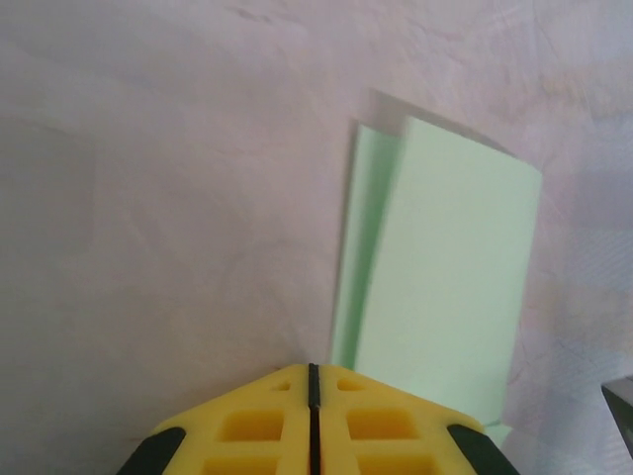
what sideways move puts the gripper in line with the paper located at (445, 268)?

Right 4.4 centimeters.

Suppose you drive the end effector forward by 9 centimeters. Would you still come up short of the paper located at (445, 268)?

Nope.

